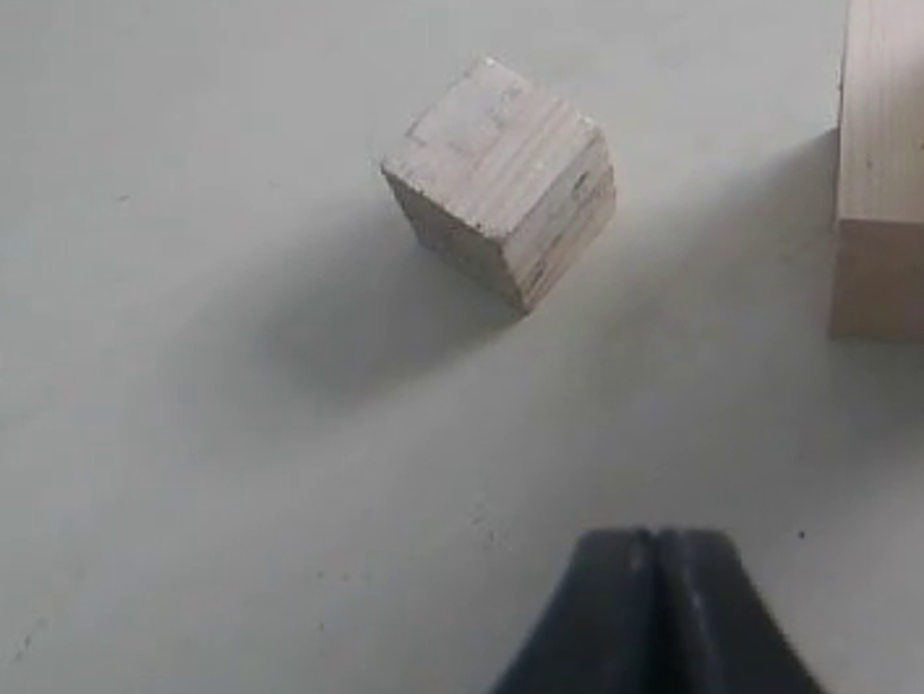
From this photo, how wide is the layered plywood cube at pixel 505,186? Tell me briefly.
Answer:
About 6.5 cm.
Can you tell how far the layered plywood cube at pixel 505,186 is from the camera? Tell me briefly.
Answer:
Estimated at 38.1 cm.
